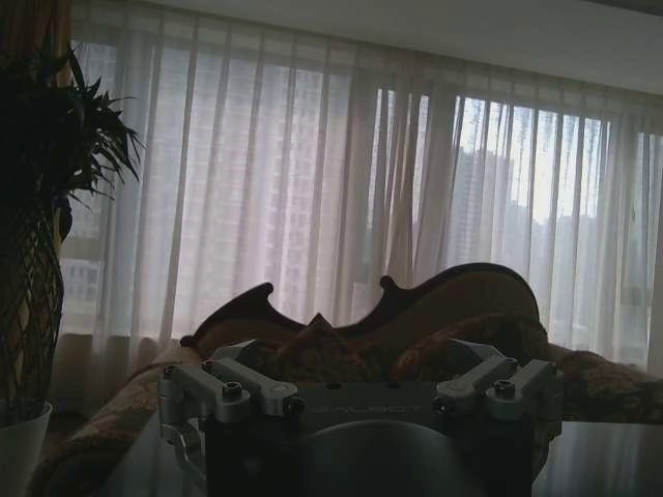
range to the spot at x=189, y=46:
7.5 feet
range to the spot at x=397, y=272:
8.0 feet
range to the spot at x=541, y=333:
5.6 feet
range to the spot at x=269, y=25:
7.7 feet
